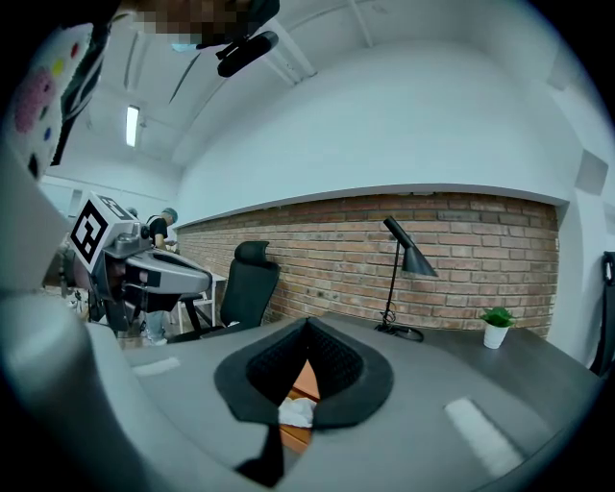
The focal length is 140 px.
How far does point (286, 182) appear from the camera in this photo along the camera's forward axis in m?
0.936

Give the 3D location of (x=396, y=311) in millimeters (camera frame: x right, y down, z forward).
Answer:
(468, 345, 647)

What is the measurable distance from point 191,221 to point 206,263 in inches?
31.29

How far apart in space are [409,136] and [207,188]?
228.3 centimetres

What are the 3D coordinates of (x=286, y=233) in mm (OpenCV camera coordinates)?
(-144, -92, 1064)

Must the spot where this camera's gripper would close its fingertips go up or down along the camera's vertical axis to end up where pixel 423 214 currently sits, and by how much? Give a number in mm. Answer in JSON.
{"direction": "up", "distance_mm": 211}

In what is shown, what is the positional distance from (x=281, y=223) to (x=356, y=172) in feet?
2.131

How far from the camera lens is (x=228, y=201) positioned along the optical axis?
1.341 m

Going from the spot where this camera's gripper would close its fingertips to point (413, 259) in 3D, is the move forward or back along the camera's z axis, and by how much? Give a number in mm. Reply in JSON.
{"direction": "forward", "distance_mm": 395}

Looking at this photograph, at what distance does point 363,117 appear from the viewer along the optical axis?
0.683 meters

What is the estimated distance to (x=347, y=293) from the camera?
0.794 meters

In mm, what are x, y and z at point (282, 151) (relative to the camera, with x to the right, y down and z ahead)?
(-186, -724, 995)

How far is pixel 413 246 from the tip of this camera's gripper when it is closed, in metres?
0.605

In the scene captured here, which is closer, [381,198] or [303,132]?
[381,198]

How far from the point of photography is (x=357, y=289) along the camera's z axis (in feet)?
2.510

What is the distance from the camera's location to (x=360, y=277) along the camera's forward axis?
765 millimetres

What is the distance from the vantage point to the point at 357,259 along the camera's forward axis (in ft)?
2.570

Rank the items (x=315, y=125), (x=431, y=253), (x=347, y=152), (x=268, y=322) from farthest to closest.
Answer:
(x=268, y=322) > (x=315, y=125) > (x=347, y=152) > (x=431, y=253)

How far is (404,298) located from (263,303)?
2.612 ft

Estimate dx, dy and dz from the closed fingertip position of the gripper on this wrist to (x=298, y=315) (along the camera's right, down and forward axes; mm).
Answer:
(-48, 433, 841)

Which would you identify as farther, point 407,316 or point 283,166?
point 283,166

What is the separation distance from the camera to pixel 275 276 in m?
0.885

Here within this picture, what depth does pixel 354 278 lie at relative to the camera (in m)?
0.784

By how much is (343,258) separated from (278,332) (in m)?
0.782

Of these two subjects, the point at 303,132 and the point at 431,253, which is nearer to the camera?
the point at 431,253

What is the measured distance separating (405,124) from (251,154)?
127.4cm

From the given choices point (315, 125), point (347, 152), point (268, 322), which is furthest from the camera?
point (268, 322)
